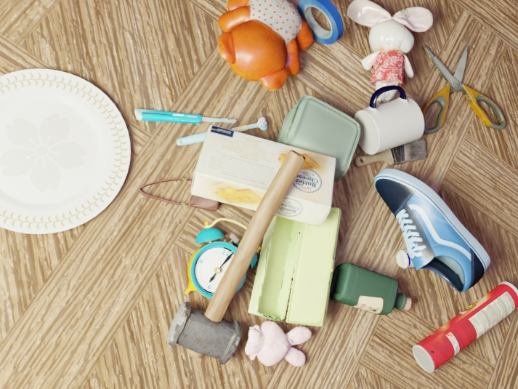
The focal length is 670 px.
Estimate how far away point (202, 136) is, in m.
1.06
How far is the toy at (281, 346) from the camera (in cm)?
100.2
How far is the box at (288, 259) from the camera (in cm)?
103.8
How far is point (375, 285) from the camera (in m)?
1.04
